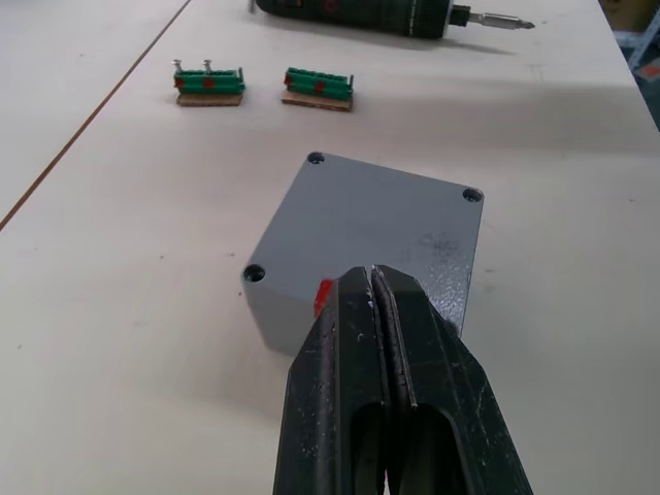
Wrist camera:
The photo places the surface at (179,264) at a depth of 21 cm.
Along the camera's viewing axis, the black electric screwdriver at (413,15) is 33 cm out.
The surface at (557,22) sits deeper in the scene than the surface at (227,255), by 17 cm.
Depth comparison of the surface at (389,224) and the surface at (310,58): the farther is the surface at (310,58).
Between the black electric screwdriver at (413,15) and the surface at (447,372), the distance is 34 cm.
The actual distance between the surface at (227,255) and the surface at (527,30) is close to 35 cm.
